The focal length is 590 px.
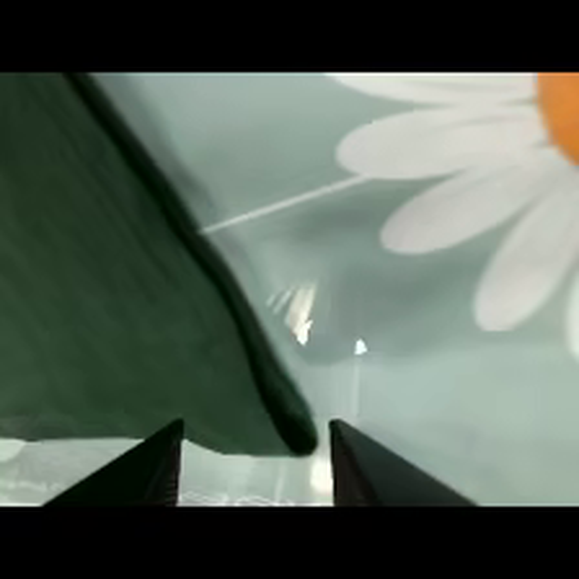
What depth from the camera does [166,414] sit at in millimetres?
279

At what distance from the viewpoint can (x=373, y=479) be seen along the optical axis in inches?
5.83

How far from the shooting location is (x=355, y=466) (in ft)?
0.53

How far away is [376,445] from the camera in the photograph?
0.554ft

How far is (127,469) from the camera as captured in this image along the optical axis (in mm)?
150

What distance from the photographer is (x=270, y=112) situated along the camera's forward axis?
0.16 metres

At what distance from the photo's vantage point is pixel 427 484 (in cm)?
14.2

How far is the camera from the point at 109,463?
15.6 cm

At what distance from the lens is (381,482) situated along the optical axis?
14.5 centimetres
